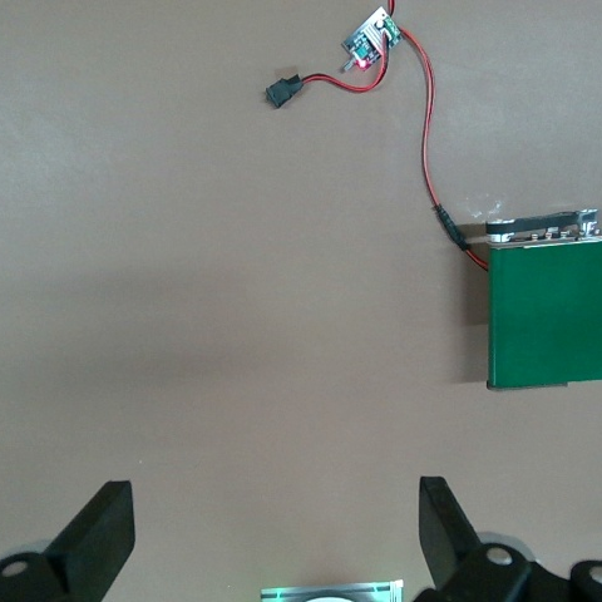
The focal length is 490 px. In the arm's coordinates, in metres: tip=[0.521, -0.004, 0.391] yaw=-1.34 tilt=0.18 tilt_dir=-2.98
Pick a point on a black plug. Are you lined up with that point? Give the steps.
Black plug: at (282, 90)
Going straight down, the gripper lands at: (304, 267)
Offset right in the image ≈ -0.018 m
Offset up in the image ≈ 0.184 m
Image right, in the arm's axes = (cos(yaw), sin(yaw)) = (cos(-1.34), sin(-1.34)) = (0.229, -0.973)
Image up, in the arm's axes = (-sin(yaw), cos(yaw)) = (0.973, 0.229)
Move = offset right × image right + offset up × image up = -0.018 × (0.229, -0.973) + 0.184 × (0.973, 0.229) = (0.175, 0.060) m
Target = tip + move = (0.521, -0.004) + (0.175, 0.060) = (0.696, 0.056) m
Distance to move = √(0.175² + 0.060²) = 0.185 m
Lined up (within 0.02 m)? 0.185 ≥ 0.02, so no
